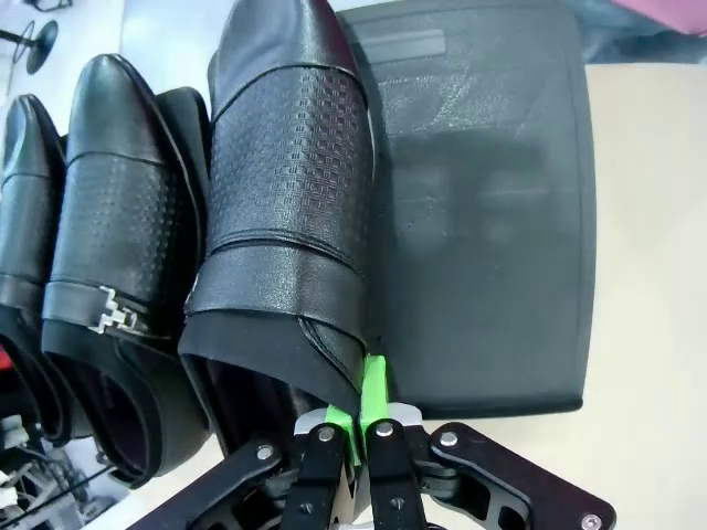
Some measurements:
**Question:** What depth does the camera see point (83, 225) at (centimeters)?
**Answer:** 18.5 centimeters

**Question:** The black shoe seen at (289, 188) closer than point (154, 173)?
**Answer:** yes

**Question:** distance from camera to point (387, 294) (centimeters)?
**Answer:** 23.7 centimeters

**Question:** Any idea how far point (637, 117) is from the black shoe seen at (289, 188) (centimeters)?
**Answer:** 29.6 centimeters

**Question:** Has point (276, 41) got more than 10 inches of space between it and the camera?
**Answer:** no

